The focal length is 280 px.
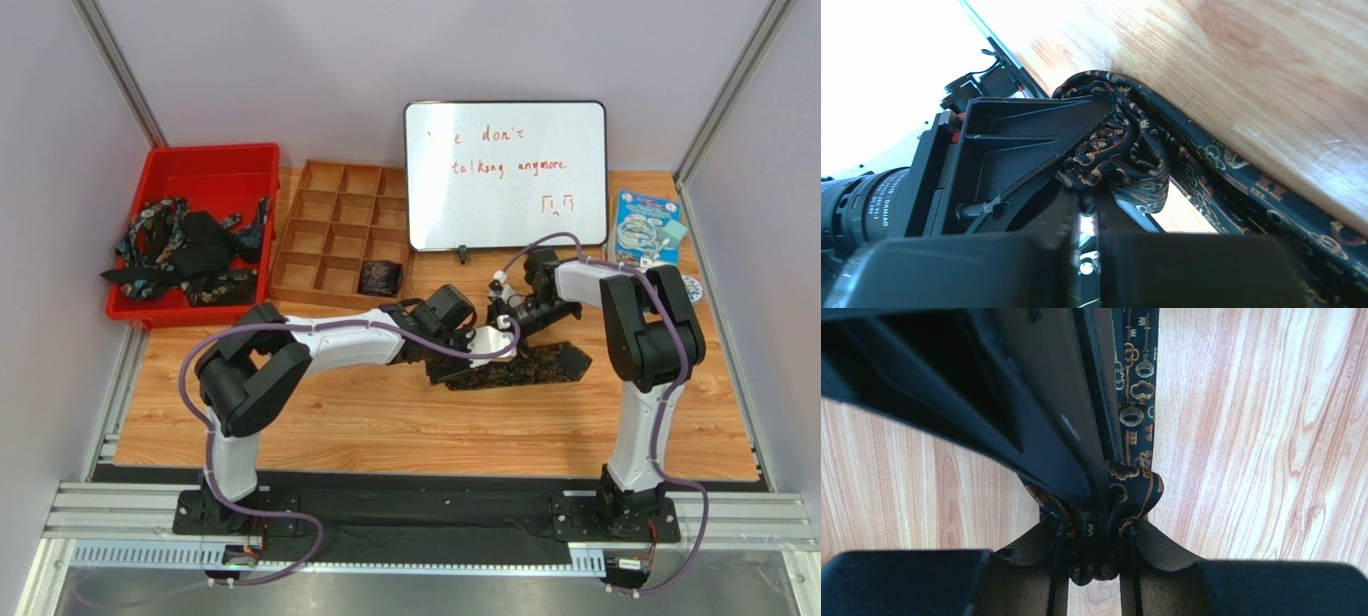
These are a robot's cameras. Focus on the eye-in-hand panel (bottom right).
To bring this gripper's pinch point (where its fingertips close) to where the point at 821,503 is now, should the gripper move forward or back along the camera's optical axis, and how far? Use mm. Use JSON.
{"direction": "forward", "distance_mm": 22}

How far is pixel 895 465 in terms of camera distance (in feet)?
0.530

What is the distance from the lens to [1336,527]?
0.153 m

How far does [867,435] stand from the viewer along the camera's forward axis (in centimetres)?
15.8

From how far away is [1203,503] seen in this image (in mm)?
155

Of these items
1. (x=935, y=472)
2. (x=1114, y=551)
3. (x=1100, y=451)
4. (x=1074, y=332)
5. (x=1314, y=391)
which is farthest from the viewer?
(x=935, y=472)

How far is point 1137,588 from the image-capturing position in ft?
0.228

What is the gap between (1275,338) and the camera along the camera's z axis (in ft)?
0.429

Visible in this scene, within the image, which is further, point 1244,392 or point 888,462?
point 888,462

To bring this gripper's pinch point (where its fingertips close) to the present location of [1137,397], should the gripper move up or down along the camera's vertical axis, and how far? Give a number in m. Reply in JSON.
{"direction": "up", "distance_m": 0.053}

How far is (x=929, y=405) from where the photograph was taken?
3.10 inches

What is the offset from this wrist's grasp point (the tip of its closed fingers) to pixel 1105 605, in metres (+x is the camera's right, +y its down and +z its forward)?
(0.005, 0.071, 0.028)

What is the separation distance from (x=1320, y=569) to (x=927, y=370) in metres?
0.084

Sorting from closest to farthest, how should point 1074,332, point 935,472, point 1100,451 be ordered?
point 1074,332 < point 1100,451 < point 935,472

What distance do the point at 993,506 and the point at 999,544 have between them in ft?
0.082

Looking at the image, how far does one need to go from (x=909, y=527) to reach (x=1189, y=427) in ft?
0.583

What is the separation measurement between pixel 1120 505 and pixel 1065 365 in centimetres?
6.0

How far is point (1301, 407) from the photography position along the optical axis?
13.8cm

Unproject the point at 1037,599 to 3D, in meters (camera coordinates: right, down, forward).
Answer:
(-0.012, 0.028, 0.057)

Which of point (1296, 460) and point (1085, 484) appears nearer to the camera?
point (1085, 484)

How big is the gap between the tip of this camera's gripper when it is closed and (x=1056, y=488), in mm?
55

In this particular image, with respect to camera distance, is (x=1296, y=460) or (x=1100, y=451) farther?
(x=1296, y=460)

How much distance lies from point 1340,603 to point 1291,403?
0.446 feet

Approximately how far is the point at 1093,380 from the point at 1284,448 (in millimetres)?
120

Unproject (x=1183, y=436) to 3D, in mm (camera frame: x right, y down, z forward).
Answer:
(45, -15, 146)

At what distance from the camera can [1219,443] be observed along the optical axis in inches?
5.73

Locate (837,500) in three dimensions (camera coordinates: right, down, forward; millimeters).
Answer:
(-161, 22, 170)
